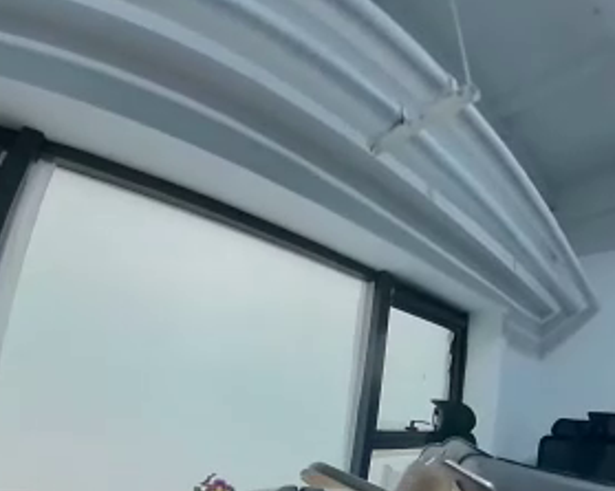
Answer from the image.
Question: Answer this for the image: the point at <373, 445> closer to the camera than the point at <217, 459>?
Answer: no

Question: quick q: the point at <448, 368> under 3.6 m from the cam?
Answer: yes

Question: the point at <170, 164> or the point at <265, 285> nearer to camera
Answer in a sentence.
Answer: Looking at the point at <170, 164> and the point at <265, 285>, what sits nearer the lens is the point at <170, 164>.

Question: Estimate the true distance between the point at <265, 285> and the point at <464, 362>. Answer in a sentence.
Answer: The vector from the point at <265, 285> to the point at <464, 362> has a length of 1.50 m.

